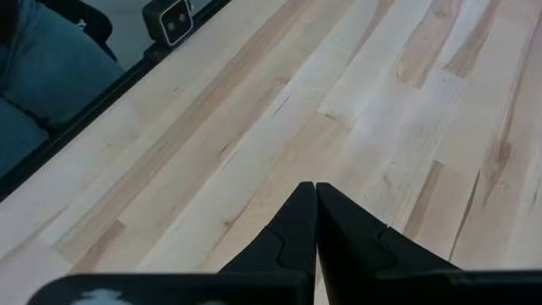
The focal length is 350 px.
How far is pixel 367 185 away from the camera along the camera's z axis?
1.100ft

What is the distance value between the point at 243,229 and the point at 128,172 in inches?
4.86

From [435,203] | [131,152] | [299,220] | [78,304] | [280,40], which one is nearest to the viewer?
[78,304]

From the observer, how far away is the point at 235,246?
0.998ft

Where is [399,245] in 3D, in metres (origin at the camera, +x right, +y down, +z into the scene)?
(0.024, 0.018, 0.066)

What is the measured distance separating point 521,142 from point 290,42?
0.28 metres

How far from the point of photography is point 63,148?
35.2cm

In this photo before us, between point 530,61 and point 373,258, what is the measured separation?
0.50 metres

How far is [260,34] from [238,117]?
0.432 ft

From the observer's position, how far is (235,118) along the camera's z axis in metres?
0.37

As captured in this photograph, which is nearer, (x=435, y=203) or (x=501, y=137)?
(x=435, y=203)

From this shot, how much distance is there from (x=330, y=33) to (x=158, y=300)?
1.477ft

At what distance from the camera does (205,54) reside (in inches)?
16.57

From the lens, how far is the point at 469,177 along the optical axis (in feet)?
1.12

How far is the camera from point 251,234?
0.31 metres

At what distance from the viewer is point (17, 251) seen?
0.988 ft

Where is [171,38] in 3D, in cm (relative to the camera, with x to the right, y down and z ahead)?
(-11.4, -13.0, 40.6)

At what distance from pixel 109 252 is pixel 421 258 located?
0.970 feet

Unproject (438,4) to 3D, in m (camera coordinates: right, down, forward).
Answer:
(0.237, -0.209, 0.481)

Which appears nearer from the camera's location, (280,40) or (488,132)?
(488,132)

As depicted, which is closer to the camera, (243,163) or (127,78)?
(243,163)

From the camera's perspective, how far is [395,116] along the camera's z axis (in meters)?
0.38

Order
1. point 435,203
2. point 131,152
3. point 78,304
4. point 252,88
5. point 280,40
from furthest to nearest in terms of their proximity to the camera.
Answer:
point 280,40 → point 252,88 → point 131,152 → point 435,203 → point 78,304
